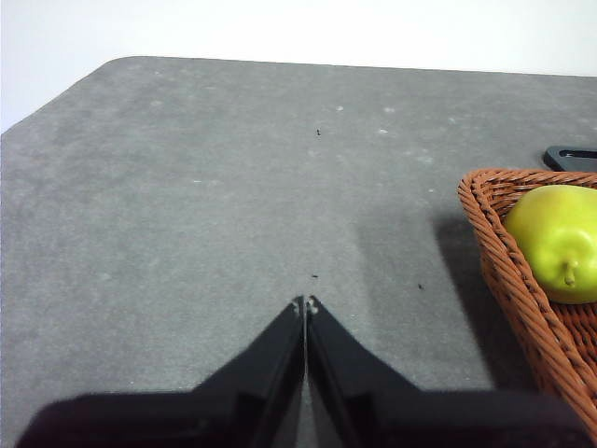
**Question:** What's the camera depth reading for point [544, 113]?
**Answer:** around 58.2 cm

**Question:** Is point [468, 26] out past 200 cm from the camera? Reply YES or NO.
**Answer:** NO

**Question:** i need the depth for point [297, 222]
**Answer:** around 35.1 cm

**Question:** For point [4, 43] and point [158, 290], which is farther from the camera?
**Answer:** point [4, 43]

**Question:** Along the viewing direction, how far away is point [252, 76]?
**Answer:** around 65.7 cm

